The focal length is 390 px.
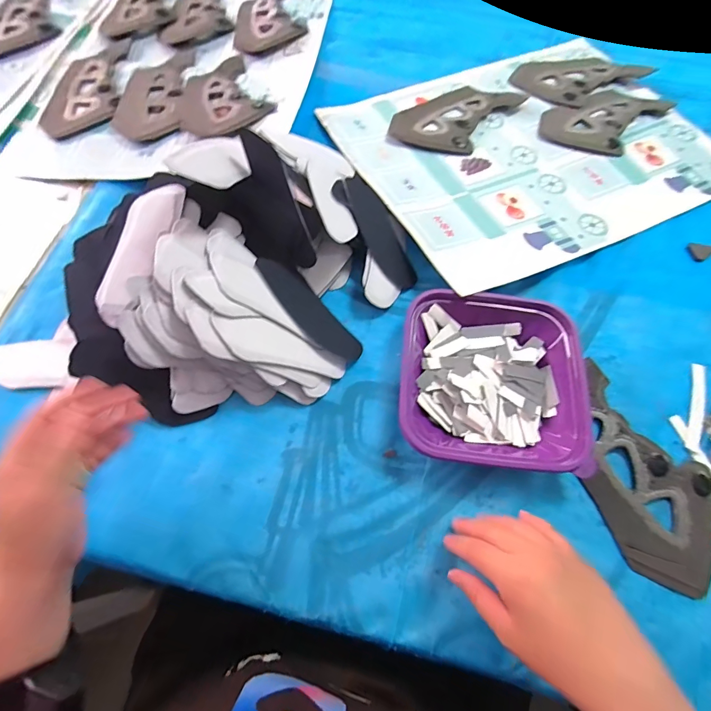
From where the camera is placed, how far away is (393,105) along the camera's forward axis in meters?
0.616

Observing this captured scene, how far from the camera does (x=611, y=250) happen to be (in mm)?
500

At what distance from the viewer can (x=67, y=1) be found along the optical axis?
752 mm

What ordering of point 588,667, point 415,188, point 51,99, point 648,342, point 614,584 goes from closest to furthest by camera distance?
point 588,667
point 614,584
point 648,342
point 415,188
point 51,99

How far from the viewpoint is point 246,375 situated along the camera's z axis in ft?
1.259

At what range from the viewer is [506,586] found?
10.87 inches

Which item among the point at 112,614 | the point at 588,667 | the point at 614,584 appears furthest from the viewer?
the point at 112,614

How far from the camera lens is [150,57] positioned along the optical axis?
671 millimetres

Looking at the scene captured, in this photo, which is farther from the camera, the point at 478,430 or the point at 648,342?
the point at 648,342

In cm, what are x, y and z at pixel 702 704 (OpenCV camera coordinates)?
(27.8, 28.0, 31.4)

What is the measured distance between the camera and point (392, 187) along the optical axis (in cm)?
52.2

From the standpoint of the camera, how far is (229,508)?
1.211ft

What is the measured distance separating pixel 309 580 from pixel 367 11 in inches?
37.48

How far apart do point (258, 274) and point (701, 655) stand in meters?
0.521

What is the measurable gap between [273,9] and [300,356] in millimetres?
730

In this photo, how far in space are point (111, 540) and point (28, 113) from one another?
66.6 cm

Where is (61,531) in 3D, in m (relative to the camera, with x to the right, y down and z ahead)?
(-0.214, 0.128, 0.286)

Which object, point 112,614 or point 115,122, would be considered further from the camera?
point 112,614

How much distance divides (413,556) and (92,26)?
1.001 meters

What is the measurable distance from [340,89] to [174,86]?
26.3cm

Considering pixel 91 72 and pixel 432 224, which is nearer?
pixel 432 224

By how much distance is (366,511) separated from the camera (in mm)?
372

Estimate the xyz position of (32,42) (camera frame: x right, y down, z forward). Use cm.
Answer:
(-56.2, -54.5, 68.2)
